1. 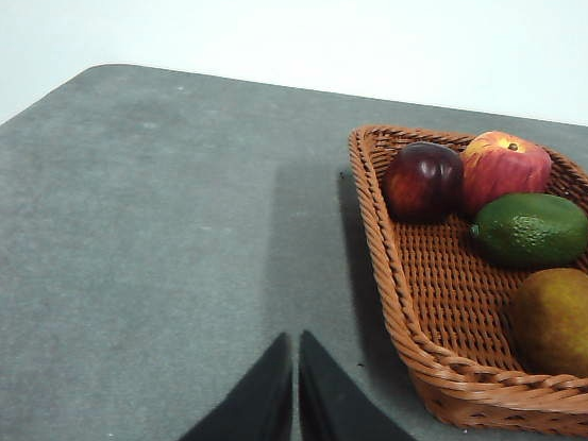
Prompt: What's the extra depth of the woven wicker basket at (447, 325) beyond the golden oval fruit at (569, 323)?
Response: approximately 4.6 centimetres

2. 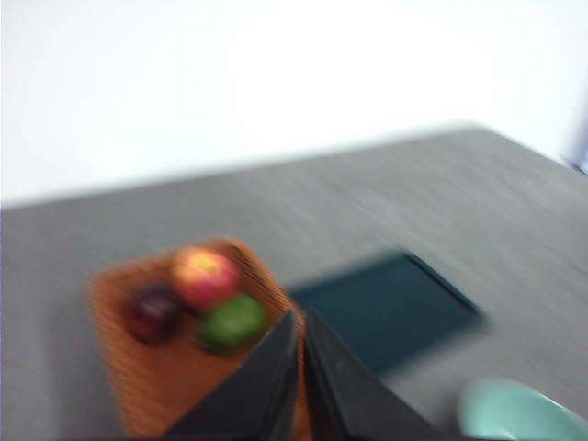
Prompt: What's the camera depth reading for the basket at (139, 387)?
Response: approximately 39.6 centimetres

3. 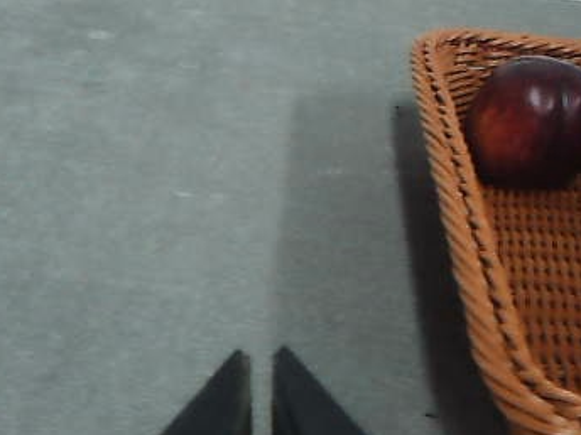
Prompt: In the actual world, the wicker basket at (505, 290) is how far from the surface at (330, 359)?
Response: approximately 7.9 centimetres

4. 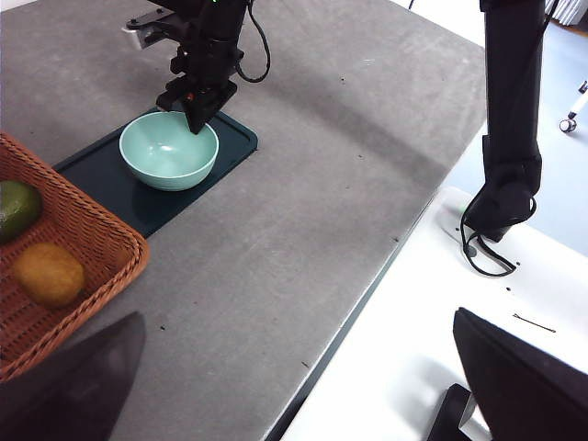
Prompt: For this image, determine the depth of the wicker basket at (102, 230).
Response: approximately 45.0 centimetres

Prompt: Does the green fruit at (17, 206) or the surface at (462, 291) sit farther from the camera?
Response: the surface at (462, 291)

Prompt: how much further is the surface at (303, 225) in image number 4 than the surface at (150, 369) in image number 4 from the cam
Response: approximately 13.9 centimetres

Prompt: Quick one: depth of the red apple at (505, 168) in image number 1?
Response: approximately 36.9 centimetres

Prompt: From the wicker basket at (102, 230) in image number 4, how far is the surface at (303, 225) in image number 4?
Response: approximately 24.3 centimetres

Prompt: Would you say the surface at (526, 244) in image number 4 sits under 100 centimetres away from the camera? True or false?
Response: true

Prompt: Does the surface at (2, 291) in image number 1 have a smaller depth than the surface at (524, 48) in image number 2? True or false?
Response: true

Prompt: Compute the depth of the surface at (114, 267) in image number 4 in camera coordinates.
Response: approximately 46.3 centimetres

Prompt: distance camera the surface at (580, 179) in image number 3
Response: approximately 40.6 centimetres

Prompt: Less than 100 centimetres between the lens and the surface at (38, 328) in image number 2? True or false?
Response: true

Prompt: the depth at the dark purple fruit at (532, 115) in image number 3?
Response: approximately 36.1 centimetres

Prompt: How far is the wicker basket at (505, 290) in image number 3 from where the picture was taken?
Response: approximately 24.0 centimetres

